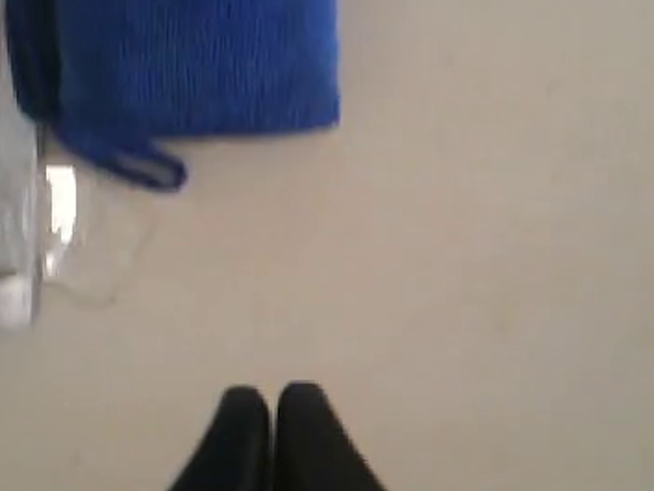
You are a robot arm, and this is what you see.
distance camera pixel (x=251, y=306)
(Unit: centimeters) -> Roughly 25.1 cm from the viewpoint.
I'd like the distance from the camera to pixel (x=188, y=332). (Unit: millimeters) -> Around 251 mm.
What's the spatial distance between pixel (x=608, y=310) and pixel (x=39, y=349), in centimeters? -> Close to 15.7 cm.
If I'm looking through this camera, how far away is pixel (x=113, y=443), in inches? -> 10.1 in or so.
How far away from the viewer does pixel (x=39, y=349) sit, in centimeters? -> Approximately 24.8 cm.
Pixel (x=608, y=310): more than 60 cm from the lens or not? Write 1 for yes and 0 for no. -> 0
